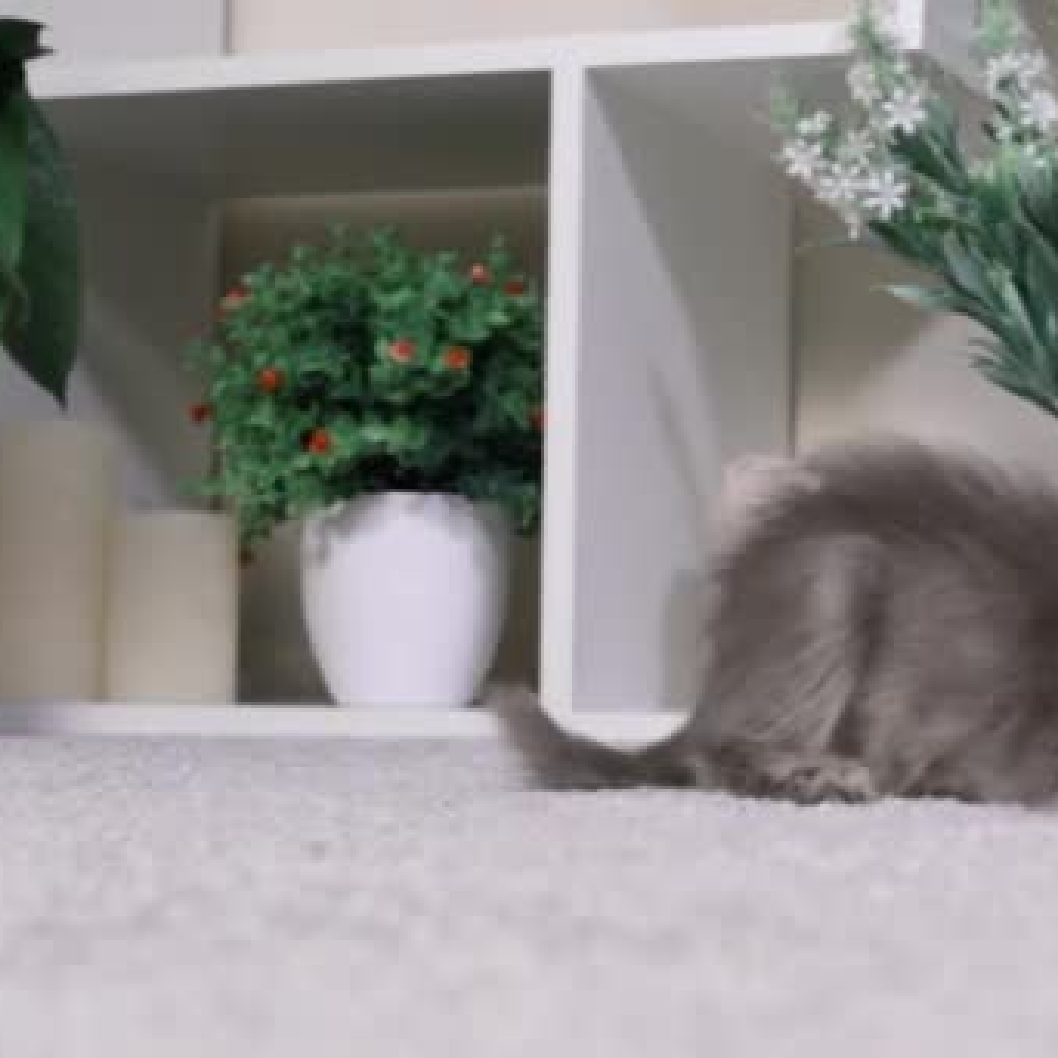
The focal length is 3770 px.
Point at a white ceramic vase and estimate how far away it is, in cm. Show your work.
Position in the image: (406, 598)
Opposite edges: (388, 706), (425, 493)
Span in pixels = sqrt((425 - 388)**2 + (706 - 493)**2) = 216 px
Physical span ~ 10.0 cm
Distance = focal length * physical span / span in pixels = 3770 * 10.0 / 216 = 174.5 cm
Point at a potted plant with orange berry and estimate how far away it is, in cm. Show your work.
Position in the image: (385, 447)
Opposite edges: (354, 236), (422, 700)
Span in pixels = sqrt((422 - 354)**2 + (700 - 236)**2) = 469 px
Physical span ~ 21.6 cm
Distance = focal length * physical span / span in pixels = 3770 * 21.6 / 469 = 173.6 cm
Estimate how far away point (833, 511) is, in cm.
133.9
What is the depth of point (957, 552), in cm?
131.4
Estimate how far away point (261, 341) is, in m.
1.734
